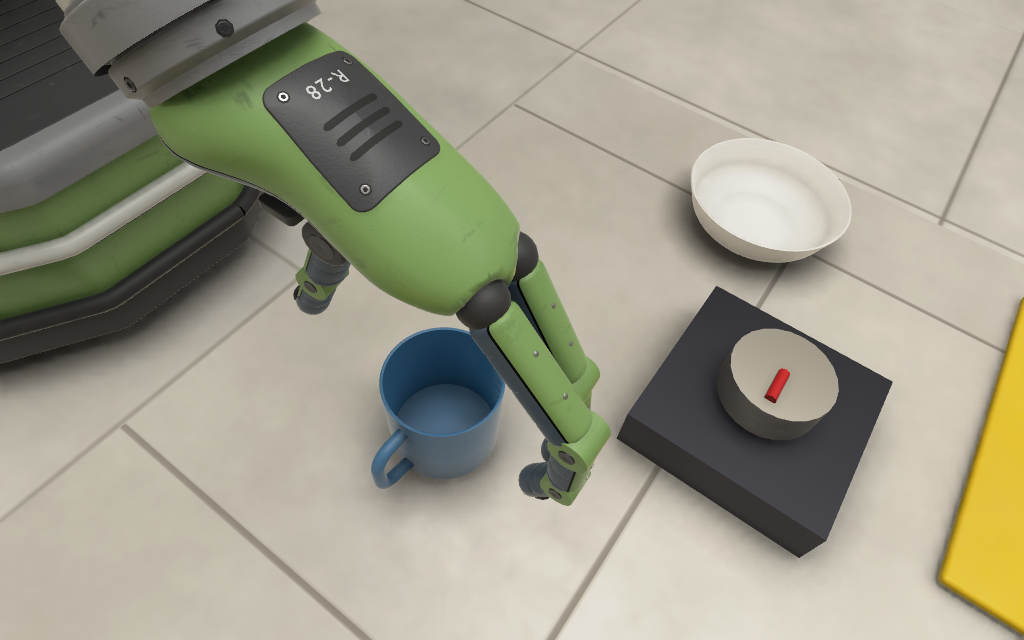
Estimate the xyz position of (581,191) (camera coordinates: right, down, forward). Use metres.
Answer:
(0.084, -0.156, 0.783)

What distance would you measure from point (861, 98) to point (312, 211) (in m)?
1.104

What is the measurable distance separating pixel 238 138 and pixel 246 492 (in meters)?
0.453

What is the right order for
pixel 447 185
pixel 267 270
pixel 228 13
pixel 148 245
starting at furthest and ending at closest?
pixel 267 270, pixel 148 245, pixel 447 185, pixel 228 13

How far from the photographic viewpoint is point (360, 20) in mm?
1071

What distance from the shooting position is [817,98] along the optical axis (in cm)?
102.7

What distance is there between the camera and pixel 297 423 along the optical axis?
1.921 feet

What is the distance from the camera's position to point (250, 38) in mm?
157

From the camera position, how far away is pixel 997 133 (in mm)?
1004

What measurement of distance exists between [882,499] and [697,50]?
0.795 metres

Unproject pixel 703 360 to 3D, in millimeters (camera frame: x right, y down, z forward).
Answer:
(176, 37, 593)

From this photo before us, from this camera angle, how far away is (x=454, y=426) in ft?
1.927

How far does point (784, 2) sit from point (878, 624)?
1.093 metres

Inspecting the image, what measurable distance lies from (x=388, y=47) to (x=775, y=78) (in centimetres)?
62.9

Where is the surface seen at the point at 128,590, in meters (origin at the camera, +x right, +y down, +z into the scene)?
(-0.296, 0.209, 0.497)

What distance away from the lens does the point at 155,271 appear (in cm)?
62.8

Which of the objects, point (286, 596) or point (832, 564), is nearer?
point (286, 596)

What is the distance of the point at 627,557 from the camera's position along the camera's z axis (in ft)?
1.757

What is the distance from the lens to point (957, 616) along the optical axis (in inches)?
20.68

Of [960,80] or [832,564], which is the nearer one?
[832,564]

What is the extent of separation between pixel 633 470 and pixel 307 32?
0.484 meters

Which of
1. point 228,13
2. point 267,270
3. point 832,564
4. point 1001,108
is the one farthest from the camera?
point 1001,108

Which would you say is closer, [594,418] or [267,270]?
[594,418]
